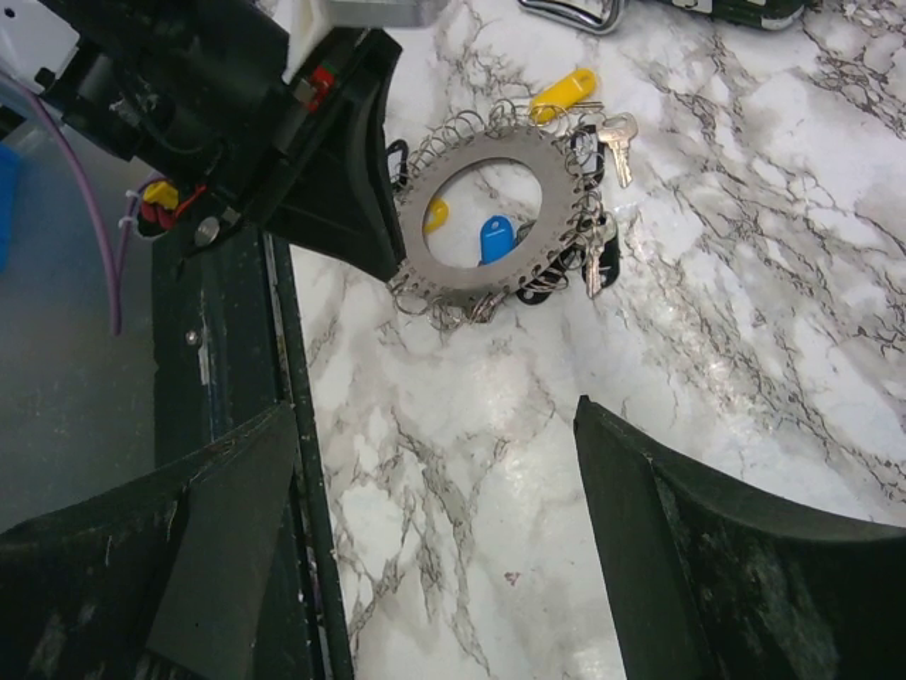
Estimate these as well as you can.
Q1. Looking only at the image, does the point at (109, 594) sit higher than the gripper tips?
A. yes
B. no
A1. B

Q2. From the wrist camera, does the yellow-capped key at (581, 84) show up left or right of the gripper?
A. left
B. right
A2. B

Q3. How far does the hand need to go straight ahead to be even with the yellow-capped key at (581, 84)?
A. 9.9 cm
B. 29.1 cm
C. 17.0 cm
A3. B

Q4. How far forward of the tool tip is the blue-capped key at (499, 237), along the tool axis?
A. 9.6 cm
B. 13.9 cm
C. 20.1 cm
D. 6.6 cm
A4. C

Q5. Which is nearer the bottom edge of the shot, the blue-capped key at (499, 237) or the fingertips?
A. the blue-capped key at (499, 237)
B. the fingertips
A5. B

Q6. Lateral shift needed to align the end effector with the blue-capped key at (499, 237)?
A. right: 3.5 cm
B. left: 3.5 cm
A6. A

